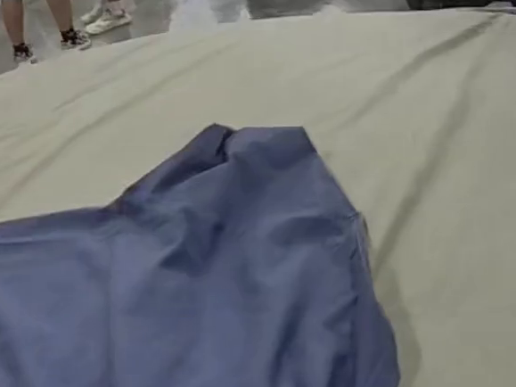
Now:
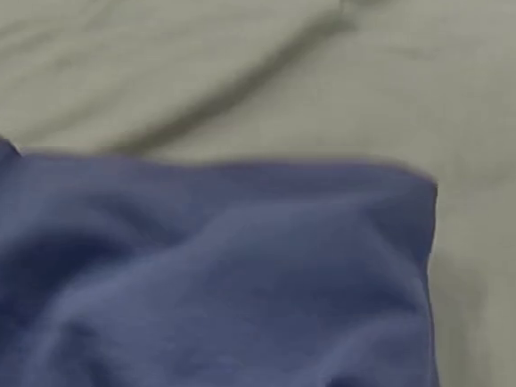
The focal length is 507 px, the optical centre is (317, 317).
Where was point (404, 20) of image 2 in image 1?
[421, 260]
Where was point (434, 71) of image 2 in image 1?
[459, 343]
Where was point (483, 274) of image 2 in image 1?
out of view
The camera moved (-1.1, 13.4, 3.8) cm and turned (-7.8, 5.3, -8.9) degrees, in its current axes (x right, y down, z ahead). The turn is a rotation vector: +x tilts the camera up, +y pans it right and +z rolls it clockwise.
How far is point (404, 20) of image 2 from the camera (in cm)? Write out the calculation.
Same point in image 1: (421, 260)
Lens distortion: too large to triangulate
Estimated depth: about 32.4 cm
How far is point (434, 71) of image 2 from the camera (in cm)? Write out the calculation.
Same point in image 1: (459, 343)
Lens distortion: too large to triangulate
Estimated depth: about 28.0 cm
